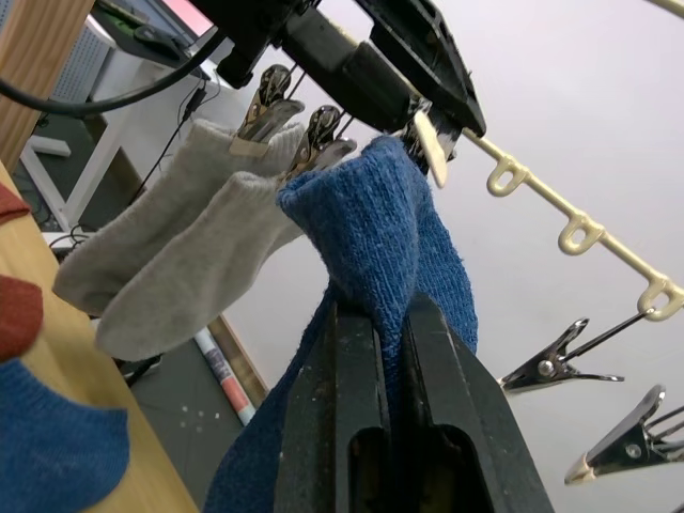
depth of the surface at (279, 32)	0.146 m
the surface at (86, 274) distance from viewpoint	0.240 m
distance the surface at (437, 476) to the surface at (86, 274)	0.243 m
